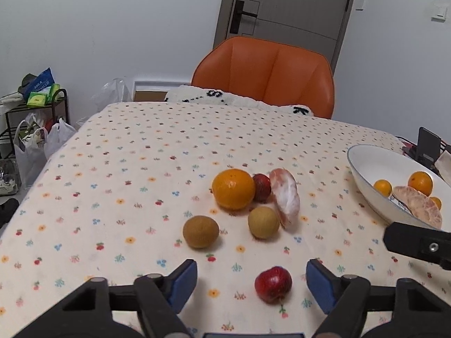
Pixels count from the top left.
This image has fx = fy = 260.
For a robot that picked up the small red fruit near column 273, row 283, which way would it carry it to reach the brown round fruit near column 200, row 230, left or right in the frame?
left
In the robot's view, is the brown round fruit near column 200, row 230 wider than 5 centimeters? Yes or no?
No
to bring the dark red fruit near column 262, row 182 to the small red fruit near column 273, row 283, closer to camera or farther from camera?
closer
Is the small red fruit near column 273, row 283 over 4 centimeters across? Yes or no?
No
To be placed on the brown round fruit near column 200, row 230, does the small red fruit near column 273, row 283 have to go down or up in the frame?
up
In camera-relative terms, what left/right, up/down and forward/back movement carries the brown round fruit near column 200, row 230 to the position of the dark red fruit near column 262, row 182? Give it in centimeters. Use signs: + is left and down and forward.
(-4.8, -4.1, +6.5)
